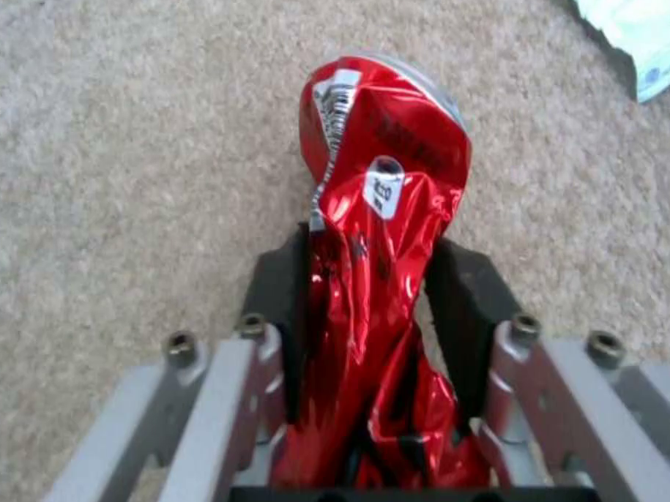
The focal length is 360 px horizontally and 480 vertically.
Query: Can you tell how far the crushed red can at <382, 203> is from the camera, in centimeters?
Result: 10.8 cm
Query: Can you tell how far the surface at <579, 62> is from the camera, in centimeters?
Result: 17.7 cm
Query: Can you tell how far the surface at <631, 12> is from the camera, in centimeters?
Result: 18.3 cm
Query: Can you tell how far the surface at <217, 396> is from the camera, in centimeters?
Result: 6.4 cm
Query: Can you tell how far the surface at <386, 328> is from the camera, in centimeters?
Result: 10.1 cm
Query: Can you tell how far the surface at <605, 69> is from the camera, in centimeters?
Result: 17.8 cm
